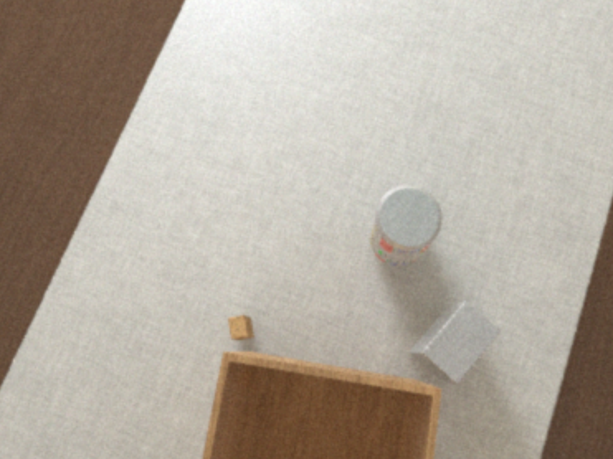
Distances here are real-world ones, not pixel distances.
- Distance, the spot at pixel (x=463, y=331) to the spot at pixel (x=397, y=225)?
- about 0.12 metres
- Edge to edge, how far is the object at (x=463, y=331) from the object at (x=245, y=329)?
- about 0.17 metres
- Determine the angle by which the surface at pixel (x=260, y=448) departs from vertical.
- about 90 degrees
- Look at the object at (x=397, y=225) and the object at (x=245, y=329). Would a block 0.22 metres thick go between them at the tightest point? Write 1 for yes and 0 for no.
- 0
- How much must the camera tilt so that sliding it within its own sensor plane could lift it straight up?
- about 79 degrees
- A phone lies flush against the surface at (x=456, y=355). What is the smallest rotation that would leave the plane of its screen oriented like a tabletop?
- about 0 degrees
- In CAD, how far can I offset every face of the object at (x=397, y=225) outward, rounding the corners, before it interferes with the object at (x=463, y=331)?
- about 0.06 metres
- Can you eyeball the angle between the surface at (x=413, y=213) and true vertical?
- about 90 degrees
